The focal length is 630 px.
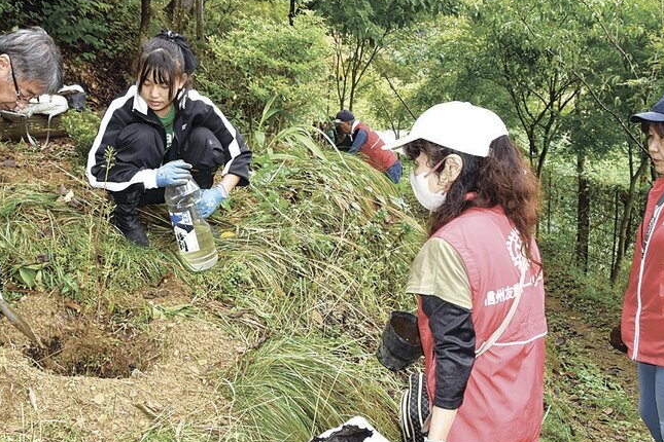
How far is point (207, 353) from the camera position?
9.87ft

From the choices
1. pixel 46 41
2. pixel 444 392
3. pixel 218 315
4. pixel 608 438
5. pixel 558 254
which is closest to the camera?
pixel 444 392

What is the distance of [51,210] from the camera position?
12.7 feet

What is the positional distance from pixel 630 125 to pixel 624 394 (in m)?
3.07

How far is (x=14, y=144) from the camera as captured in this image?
5.13m

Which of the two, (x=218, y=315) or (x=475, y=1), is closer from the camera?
(x=218, y=315)

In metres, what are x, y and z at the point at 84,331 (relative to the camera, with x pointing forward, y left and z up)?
(2.98, 1.20, -0.54)

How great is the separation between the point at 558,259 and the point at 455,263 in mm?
8167

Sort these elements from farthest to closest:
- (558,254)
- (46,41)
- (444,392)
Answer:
(558,254) → (46,41) → (444,392)

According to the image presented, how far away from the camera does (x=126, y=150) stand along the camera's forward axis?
3663 mm

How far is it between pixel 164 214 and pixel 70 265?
86 centimetres

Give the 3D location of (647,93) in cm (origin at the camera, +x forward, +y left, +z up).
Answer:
(628, -297, 121)

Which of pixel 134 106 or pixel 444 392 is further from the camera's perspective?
pixel 134 106

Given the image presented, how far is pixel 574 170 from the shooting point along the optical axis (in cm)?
958

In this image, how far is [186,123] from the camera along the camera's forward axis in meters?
3.84

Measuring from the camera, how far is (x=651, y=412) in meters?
3.16

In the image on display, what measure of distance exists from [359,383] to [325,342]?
373 millimetres

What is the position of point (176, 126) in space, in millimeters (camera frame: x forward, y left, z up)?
(3853, 962, 581)

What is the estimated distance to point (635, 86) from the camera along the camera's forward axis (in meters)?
6.51

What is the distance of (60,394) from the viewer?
8.08 ft

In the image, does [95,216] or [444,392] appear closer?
[444,392]

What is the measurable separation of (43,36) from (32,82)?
20 centimetres

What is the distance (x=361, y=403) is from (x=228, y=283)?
112 cm
